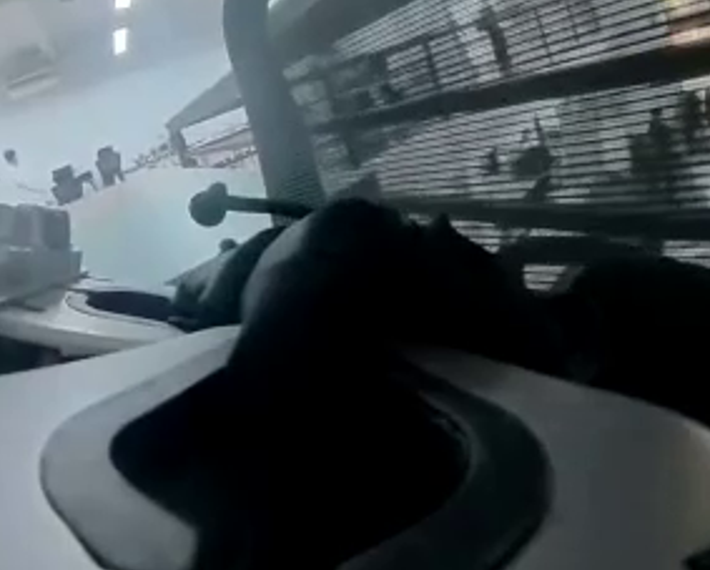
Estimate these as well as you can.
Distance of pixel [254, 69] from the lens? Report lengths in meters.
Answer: 0.322
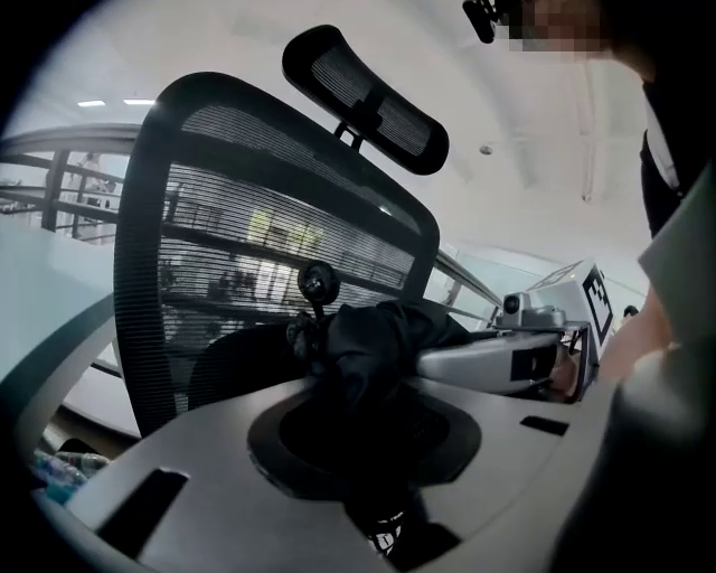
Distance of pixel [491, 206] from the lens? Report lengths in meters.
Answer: 3.170
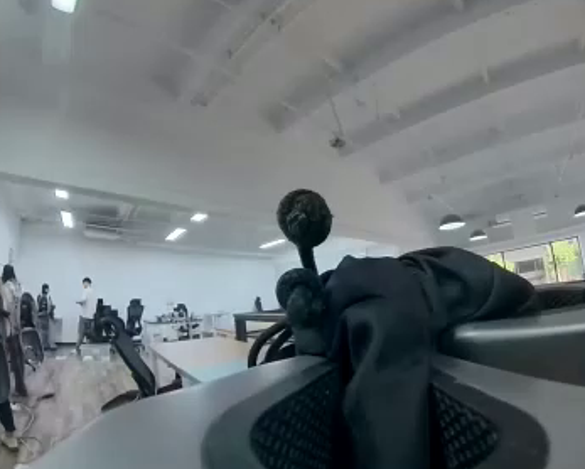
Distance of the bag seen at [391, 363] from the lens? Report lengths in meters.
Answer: 0.083
